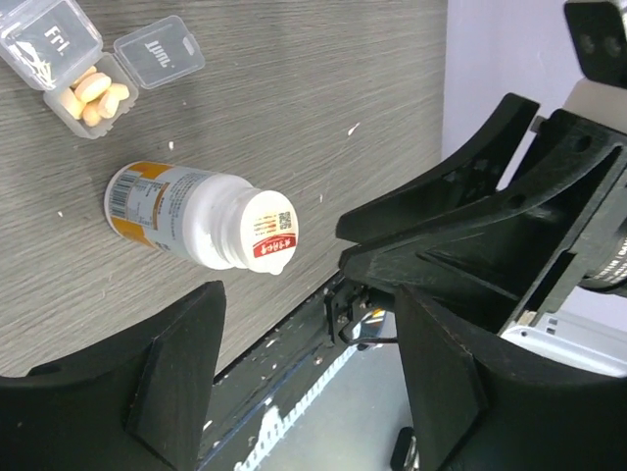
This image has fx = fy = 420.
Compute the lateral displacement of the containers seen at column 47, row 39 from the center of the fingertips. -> Left 115 millimeters
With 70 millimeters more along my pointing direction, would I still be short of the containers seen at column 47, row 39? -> Yes
